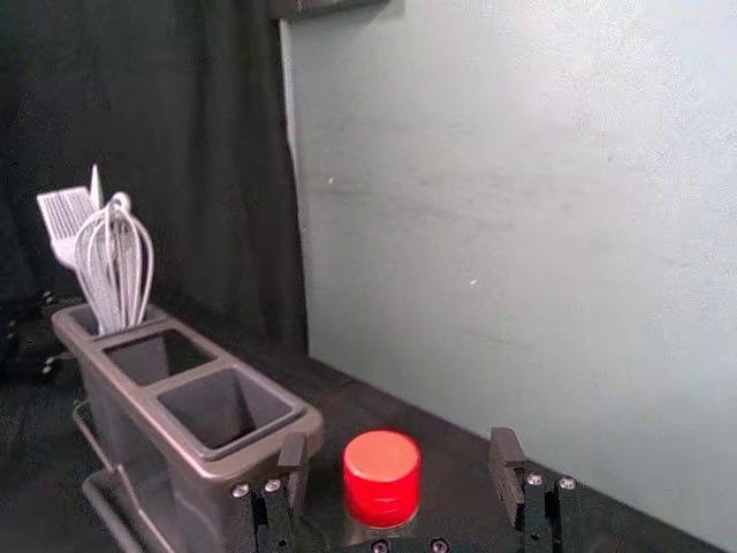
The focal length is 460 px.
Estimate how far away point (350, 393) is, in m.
0.511
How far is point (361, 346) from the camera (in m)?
0.968
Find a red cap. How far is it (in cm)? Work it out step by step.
Position in the image: (380, 477)
Edges: (342, 479), (419, 479)
Span in the image = 419 − 342 = 77 px
True span ≈ 2.9 cm
Depth = focal length × true span ÷ span in the image = 460 × 2.9 ÷ 77 = 17.3 cm
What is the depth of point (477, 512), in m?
0.361
